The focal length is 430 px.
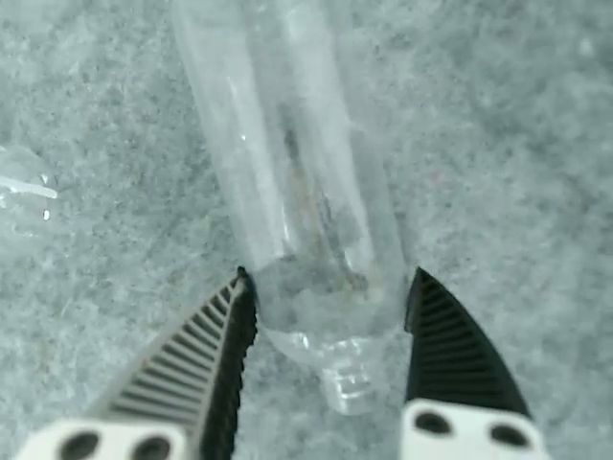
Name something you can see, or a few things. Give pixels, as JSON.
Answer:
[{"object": "uncapped clear plastic bottle", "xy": [306, 182]}]

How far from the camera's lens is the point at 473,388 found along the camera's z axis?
0.293 feet

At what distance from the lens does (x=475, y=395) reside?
0.287ft

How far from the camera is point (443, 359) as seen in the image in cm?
9.7

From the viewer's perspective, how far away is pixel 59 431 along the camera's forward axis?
0.258 ft

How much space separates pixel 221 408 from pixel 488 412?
0.055 metres

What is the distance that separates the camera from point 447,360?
0.097 m

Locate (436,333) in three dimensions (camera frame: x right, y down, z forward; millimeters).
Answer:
(34, 26, 106)

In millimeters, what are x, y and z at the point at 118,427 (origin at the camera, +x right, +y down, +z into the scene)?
(-33, 37, 80)

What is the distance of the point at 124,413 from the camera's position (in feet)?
0.283

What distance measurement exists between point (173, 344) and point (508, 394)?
0.243 feet

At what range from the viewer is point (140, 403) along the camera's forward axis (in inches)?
3.50

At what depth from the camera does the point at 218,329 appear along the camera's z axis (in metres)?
0.110

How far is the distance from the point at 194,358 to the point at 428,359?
0.053 m

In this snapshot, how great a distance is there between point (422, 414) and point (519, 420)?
0.018m
